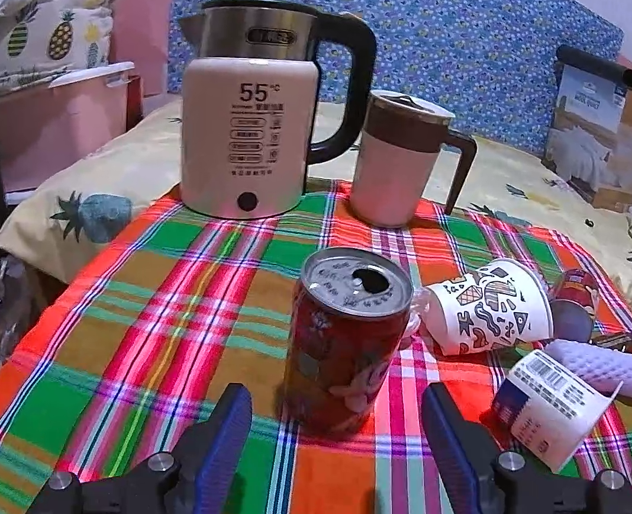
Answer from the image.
Q1. Depth check: is the spot at pixel x=71, y=251 in front of the spot at pixel x=193, y=169 from the camera's point of view? Reply YES or NO.
A1. NO

Q2. From where this photo was taken, how far away is the patterned paper cup at x=489, y=307?
A2. 218 millimeters

Q3. Do you think the red can at x=346, y=339 or the spot at pixel x=503, y=21 is closer to the camera?
A3. the red can at x=346, y=339

Q4. How far is the patterned paper cup at x=489, y=307 from the red can at x=346, y=339?
A4. 130 millimeters

Q5. From where this photo was taken, how far away is the spot at pixel x=553, y=111?
A5. 1290 millimeters

Q6. For this image, is the plaid-clothed desk at x=154, y=329 less than 400 millimeters away from the camera? Reply YES or NO.
A6. YES

